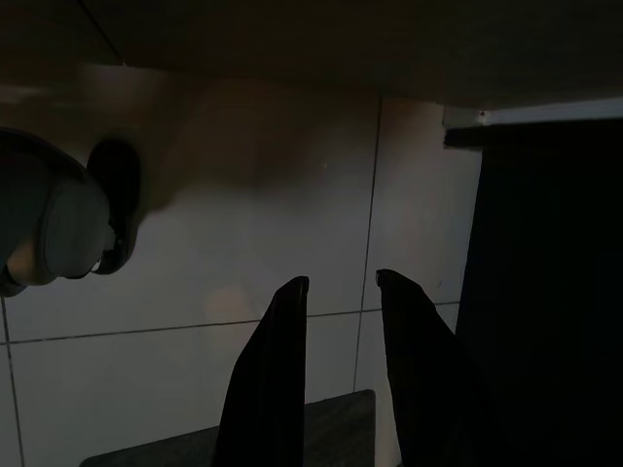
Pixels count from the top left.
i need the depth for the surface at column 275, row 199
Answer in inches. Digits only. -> 24.3
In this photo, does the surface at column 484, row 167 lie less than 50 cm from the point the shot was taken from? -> nope
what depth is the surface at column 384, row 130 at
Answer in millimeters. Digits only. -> 649
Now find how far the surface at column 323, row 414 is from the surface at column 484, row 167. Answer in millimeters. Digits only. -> 540
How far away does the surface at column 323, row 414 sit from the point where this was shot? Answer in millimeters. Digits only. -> 721
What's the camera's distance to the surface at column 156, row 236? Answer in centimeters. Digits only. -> 57.4
